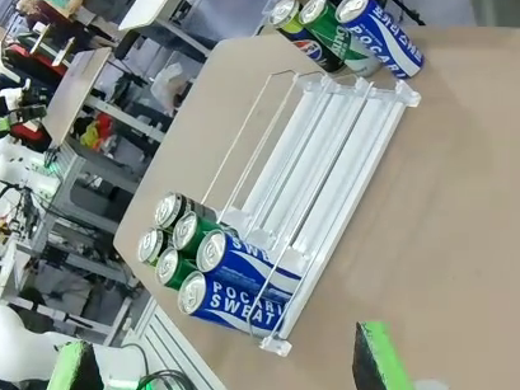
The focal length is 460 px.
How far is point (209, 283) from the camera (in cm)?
51.6
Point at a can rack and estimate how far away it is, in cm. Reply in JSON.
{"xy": [294, 215], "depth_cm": 64.8}
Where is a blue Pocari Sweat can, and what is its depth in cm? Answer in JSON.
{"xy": [210, 299], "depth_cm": 51.3}
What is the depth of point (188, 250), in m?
0.58
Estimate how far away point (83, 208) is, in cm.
280.4
